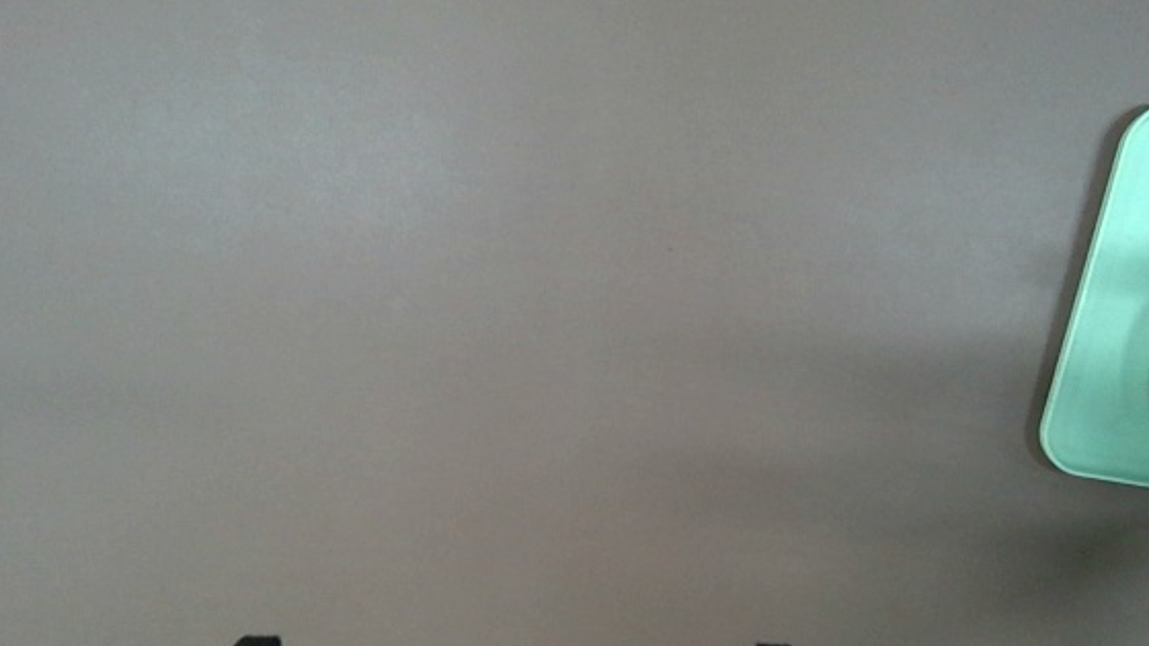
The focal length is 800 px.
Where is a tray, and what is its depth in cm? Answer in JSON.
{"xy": [1137, 298], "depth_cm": 56.5}
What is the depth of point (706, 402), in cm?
58.3
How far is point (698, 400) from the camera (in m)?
0.582
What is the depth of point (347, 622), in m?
0.613
